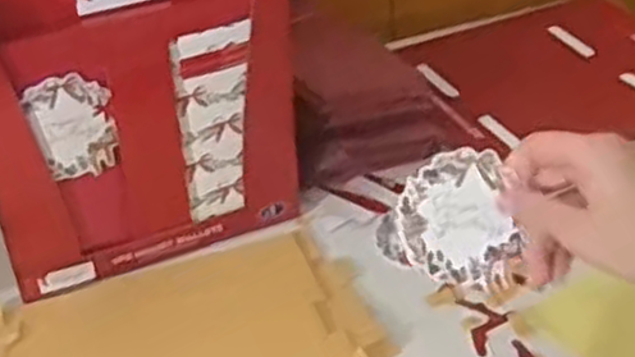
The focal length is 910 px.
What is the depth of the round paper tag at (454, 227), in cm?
47.3
